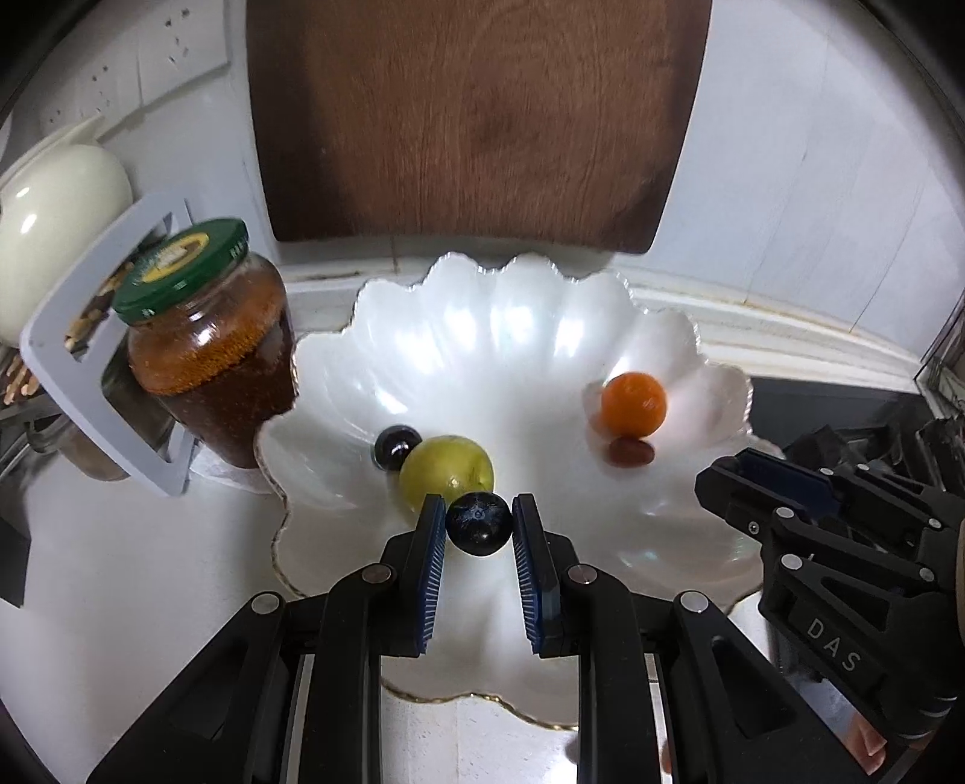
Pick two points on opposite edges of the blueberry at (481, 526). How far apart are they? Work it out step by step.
Real size ≈ 2.2 cm
Edges: (465, 494), (494, 553)
Size in the image = sqrt((494 - 465)^2 + (553 - 494)^2) = 66 px
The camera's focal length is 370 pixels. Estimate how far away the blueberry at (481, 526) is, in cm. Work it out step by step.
Depth = focal length * real size / size in the image = 370 * 2.2 / 66 = 12.3 cm
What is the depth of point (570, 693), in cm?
11.2
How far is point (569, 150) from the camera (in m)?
0.175
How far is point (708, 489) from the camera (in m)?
0.129
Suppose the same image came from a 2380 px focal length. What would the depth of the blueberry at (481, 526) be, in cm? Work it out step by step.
Depth = focal length * real size / size in the image = 2380 * 2.2 / 66 = 79.3 cm
